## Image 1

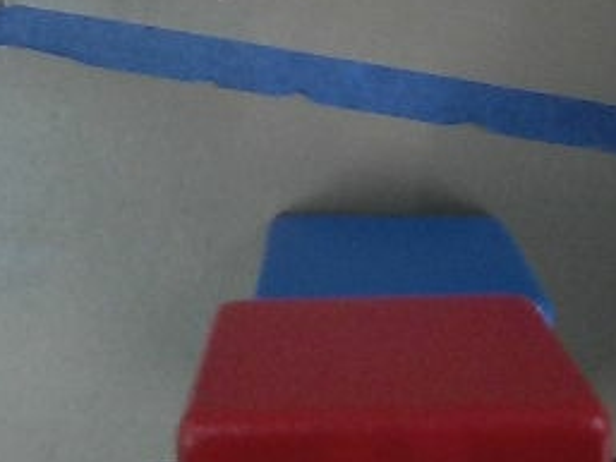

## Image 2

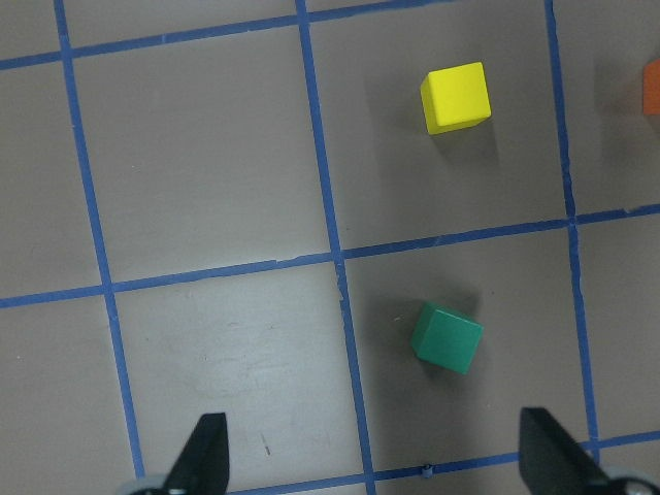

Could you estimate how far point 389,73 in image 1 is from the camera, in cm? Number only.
22.1

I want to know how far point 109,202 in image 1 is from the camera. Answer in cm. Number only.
23.0

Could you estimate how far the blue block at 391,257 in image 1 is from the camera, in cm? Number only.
20.7

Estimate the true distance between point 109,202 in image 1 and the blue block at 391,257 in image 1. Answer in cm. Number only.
6.2

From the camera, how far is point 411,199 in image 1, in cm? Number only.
22.9

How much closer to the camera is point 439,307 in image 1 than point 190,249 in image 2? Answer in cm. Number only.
32.0

